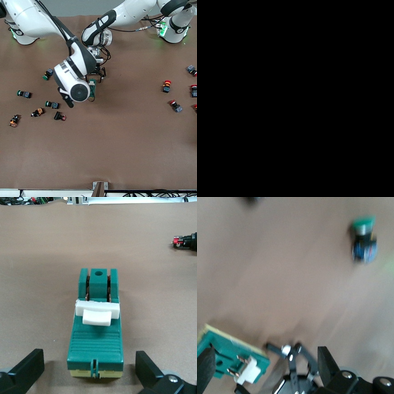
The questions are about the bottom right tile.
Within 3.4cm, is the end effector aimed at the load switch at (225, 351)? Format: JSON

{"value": false}

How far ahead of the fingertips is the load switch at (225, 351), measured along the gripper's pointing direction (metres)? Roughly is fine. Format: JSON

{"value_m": 0.06}

